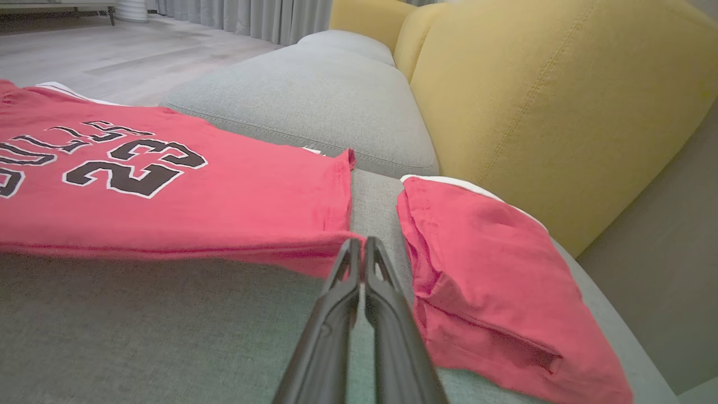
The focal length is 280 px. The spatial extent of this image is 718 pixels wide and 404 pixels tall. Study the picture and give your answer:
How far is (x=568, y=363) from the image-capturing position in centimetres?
15.2

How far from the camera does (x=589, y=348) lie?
6.38 inches

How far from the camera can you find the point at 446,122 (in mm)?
636

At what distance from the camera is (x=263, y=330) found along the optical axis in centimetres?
14.9

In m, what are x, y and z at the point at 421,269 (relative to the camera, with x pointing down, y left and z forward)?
(0.028, -0.039, 0.176)

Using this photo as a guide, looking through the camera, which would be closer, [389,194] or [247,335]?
[247,335]

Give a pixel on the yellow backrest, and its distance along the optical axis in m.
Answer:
[533,101], 0.396 m

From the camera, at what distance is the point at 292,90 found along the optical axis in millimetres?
562

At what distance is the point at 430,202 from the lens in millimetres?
232

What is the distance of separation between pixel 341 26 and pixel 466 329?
2.719 metres

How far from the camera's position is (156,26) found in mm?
2411

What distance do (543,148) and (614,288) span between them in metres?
0.304

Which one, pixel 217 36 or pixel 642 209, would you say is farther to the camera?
pixel 217 36

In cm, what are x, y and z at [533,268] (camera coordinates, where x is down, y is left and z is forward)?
(3.2, -12.6, 19.9)

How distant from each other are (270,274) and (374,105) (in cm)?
55.4

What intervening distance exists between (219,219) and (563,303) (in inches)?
9.48

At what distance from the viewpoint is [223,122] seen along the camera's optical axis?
46.6 cm

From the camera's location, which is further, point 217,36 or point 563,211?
point 217,36
